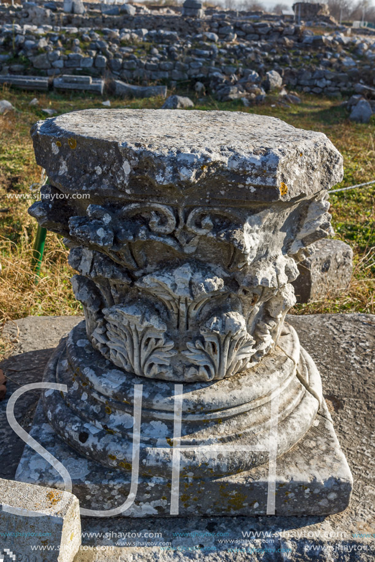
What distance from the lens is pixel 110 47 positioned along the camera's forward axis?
1142cm

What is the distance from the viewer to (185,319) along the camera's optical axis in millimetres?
2033

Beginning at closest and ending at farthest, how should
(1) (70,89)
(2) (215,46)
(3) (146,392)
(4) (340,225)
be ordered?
1. (3) (146,392)
2. (4) (340,225)
3. (1) (70,89)
4. (2) (215,46)

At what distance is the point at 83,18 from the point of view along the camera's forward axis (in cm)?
1266

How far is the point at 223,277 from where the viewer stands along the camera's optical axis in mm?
1961

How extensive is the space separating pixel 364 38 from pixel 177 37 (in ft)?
23.6

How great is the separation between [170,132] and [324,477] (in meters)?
1.58

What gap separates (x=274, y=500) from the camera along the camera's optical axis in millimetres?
1955

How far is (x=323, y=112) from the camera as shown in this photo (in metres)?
10.3

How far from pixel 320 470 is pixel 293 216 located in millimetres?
1094

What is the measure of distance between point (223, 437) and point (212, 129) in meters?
1.34

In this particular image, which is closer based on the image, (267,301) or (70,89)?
(267,301)

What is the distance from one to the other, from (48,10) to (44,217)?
1307 centimetres

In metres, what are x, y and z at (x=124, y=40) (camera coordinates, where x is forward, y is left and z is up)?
(11.95, 1.60, 6.09)

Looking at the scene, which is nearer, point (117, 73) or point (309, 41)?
point (117, 73)

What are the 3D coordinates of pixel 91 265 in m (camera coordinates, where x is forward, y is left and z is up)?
(2.02, 0.41, 0.07)

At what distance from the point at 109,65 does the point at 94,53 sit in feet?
1.45

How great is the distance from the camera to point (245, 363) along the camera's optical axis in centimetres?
219

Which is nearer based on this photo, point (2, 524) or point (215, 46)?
point (2, 524)

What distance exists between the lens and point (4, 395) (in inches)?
99.7

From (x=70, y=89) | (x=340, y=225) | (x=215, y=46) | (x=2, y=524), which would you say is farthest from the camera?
(x=215, y=46)

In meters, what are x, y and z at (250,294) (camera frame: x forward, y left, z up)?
(2.02, -0.27, -0.06)

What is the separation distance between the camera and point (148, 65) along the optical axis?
11234 millimetres
